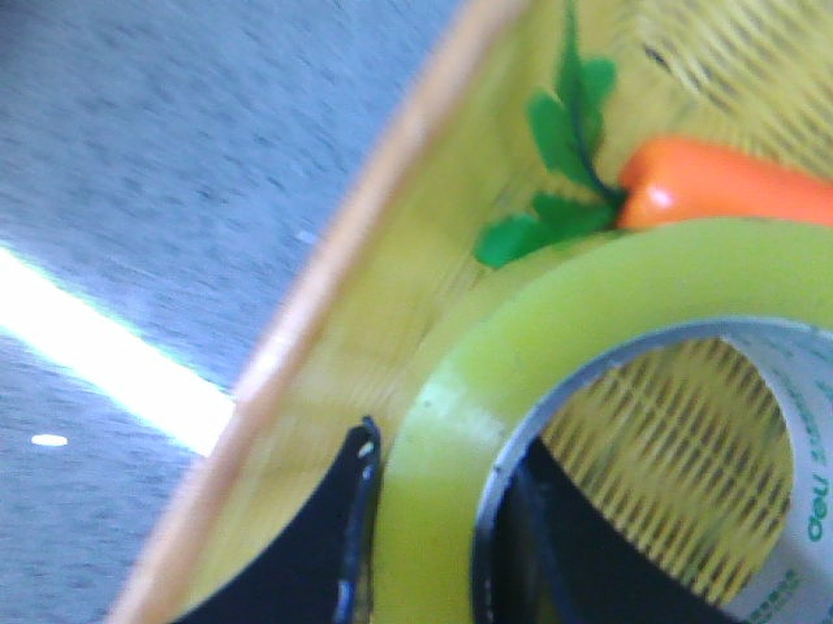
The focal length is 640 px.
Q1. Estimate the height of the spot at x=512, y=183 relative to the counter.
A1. Its height is 15 millimeters.

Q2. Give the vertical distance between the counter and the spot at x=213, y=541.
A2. Its height is 56 millimeters.

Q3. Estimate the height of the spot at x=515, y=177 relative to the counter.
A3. Its height is 16 millimeters.

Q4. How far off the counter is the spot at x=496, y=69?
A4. Its height is 58 millimeters.

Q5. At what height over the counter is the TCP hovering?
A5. The drop is 111 millimeters.

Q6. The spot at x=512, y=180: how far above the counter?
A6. Its height is 16 millimeters.

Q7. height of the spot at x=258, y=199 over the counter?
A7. Its height is 0 millimeters.

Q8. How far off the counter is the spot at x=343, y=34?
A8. It's 0 millimeters up.

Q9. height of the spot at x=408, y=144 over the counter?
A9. Its height is 67 millimeters.

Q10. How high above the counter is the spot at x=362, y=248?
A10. It's 64 millimeters up.

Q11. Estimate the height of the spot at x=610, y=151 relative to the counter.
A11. It's 18 millimeters up.

